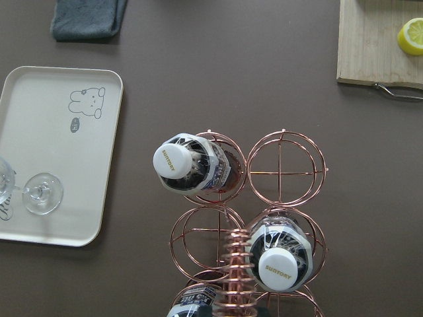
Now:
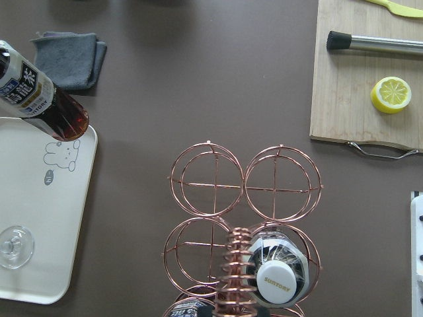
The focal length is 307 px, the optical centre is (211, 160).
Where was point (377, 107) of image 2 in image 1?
[403, 49]
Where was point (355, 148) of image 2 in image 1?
[383, 91]
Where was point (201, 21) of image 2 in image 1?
out of view
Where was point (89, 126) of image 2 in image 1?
[114, 73]
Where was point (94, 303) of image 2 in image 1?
[126, 244]
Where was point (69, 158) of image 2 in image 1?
[95, 106]
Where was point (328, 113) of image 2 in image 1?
[356, 55]
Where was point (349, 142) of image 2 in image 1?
[376, 84]
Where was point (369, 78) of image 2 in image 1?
[396, 21]
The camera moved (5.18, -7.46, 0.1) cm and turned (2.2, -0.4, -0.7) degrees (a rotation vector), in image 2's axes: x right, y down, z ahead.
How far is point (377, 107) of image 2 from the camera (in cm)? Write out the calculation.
In image 1: (403, 49)
Lens distortion: small
Corrected for the turn = (403, 49) rotated by (-2.2, 0.4, 0.7) degrees = (405, 64)
Parallax in y = 64 - 107 = -43 px
Pixels from centre = 64 - 160 = -96 px
Depth = (focal length · move down - pixels from centre · move ahead) / parallax = (307 · (-7.46) - (-96) · 0.1) / (-43) = (-2290.22 - (-9.6)) / (-43) = -2280.62 / (-43) = 53.0 cm
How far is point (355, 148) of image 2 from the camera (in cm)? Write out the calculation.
In image 1: (383, 91)
Lens distortion: small
Corrected for the turn = (383, 91) rotated by (-2.2, 0.4, 0.7) degrees = (385, 105)
Parallax in y = 105 - 148 = -43 px
Pixels from centre = 105 - 160 = -55 px
Depth = (focal length · move down - pixels from centre · move ahead) / parallax = (307 · (-7.46) - (-55) · 0.1) / (-43) = (-2290.22 - (-5.5)) / (-43) = -2284.72 / (-43) = 53.1 cm
